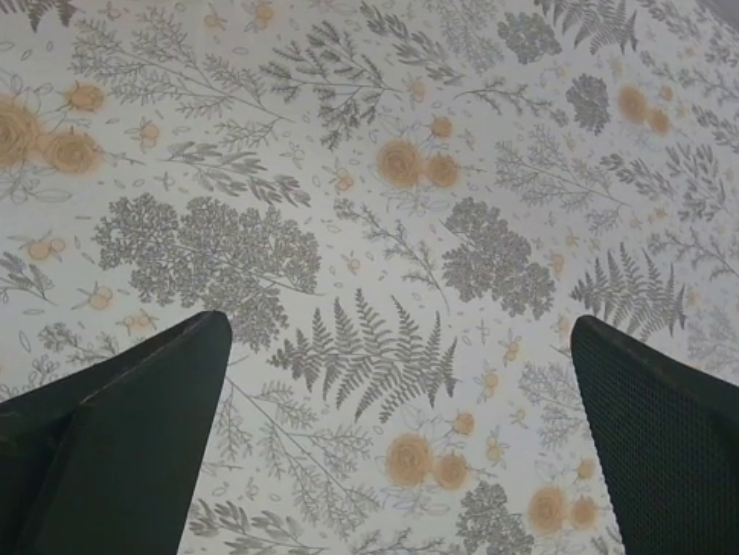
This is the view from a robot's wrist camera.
(1) Q: distance between the spot at column 54, row 275 and the spot at column 444, row 444?
(1) 104 cm (2) 17 cm (3) 31 cm (4) 57 cm
Solution: 3
(2) Q: distance between the spot at column 169, row 139 and the spot at column 290, row 395?
(1) 20 cm (2) 32 cm (3) 80 cm (4) 50 cm
Solution: 1
(3) Q: distance between the spot at column 569, row 38 and the spot at column 549, row 6?
(1) 4 cm (2) 12 cm (3) 7 cm
Solution: 1
(4) Estimate how far from the lens the spot at column 249, row 270 is.
(1) 26 cm (2) 16 cm (3) 10 cm (4) 44 cm
Solution: 4
